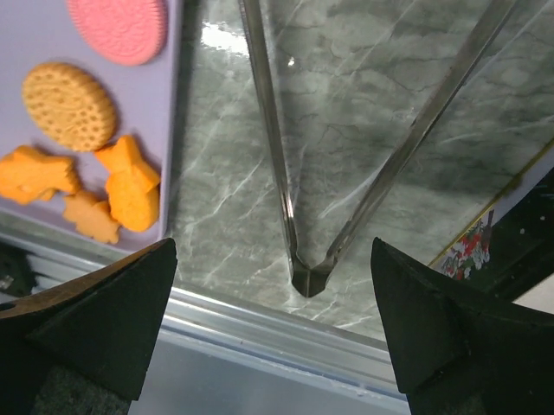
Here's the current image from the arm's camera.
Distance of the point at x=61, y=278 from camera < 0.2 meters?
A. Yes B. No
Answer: B.
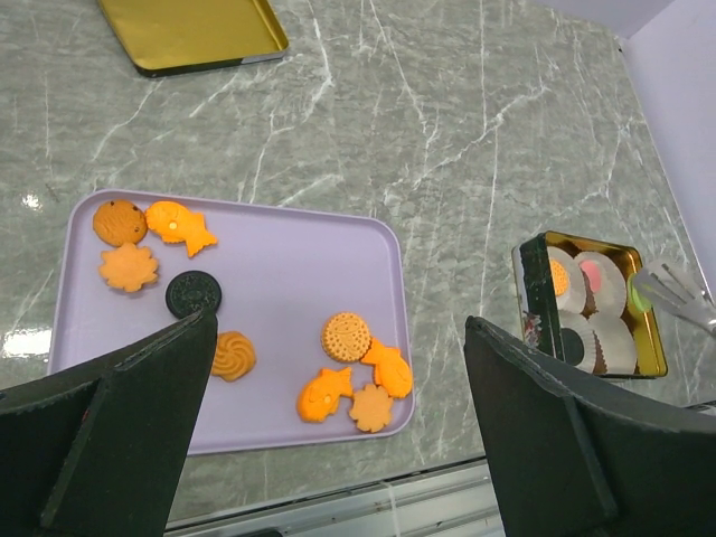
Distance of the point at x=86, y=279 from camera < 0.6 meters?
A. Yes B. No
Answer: A.
